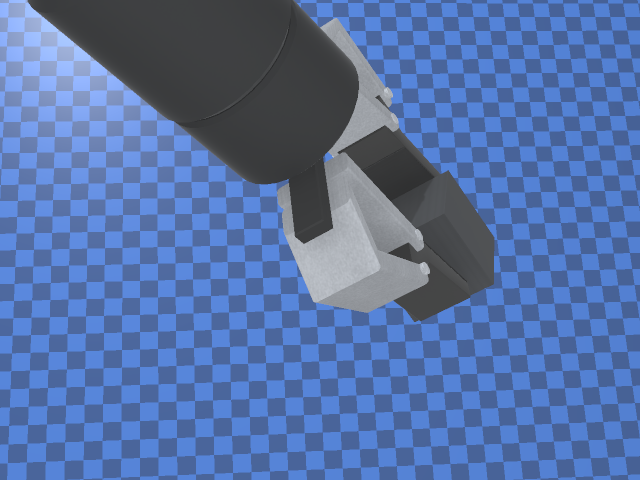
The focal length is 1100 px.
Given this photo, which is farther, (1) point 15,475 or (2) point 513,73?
(2) point 513,73

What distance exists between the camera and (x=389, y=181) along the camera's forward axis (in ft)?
1.466

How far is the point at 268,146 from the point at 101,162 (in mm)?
324

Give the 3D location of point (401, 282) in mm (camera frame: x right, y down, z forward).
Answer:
(27, 14, 369)

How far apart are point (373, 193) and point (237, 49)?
75 millimetres

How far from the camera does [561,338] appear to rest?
0.644 metres

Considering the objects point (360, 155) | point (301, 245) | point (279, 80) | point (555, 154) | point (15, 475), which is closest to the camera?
point (279, 80)

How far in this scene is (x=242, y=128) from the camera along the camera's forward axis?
34.5 cm

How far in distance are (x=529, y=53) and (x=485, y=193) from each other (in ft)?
0.336

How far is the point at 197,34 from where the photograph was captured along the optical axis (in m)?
0.316

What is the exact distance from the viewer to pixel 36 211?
2.104 feet

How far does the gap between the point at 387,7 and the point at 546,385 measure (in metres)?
0.258

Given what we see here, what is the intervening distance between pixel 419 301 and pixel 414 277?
46 millimetres

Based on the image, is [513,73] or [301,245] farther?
[513,73]

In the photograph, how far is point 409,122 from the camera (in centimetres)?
68.0

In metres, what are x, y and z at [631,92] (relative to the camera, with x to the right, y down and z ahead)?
(0.198, -0.094, 0.700)

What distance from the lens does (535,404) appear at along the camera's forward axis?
630 mm

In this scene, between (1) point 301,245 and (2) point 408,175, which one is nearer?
(1) point 301,245

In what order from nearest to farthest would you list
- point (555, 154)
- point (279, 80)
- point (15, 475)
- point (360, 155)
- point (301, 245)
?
point (279, 80), point (301, 245), point (360, 155), point (15, 475), point (555, 154)

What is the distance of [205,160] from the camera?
2.167 ft

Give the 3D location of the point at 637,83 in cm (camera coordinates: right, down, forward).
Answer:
(20.3, -10.0, 70.3)

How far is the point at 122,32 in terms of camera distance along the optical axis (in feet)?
1.018

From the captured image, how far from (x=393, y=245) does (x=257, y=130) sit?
7.2 cm
